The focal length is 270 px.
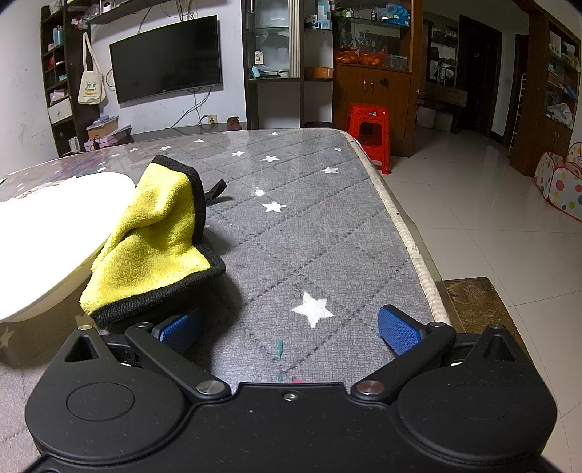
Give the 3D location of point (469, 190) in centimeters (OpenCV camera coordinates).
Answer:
(143.2, -40.8, 182.2)

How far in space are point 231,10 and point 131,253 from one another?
2343 millimetres

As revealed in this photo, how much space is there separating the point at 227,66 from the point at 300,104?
720 mm

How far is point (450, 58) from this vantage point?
9.503 feet

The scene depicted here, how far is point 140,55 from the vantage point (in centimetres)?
166.3

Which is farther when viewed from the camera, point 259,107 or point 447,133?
point 447,133

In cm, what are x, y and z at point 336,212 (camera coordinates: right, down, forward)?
(4.2, -2.7, 25.0)

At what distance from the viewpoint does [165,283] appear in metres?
0.13

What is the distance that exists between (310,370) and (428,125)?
3.94 m

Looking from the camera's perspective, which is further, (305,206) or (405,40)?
(405,40)

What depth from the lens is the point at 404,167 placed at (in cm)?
209.4

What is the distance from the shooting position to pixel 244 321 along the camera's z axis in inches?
6.03

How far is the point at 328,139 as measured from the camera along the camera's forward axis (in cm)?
44.9

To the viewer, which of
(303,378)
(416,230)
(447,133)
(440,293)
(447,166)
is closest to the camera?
(303,378)

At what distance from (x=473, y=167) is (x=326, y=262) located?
285.9 cm

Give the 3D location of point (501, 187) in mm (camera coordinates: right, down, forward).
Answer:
(1965, -503, 1936)

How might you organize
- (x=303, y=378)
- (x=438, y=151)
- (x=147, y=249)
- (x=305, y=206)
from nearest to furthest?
(x=303, y=378) → (x=147, y=249) → (x=305, y=206) → (x=438, y=151)

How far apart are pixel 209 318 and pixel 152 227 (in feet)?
0.22

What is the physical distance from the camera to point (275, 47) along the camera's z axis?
5.009 feet

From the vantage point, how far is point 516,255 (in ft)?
3.91

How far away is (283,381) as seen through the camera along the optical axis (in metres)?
0.12

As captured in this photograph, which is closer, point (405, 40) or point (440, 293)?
point (440, 293)

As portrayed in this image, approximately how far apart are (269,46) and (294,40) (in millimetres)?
215
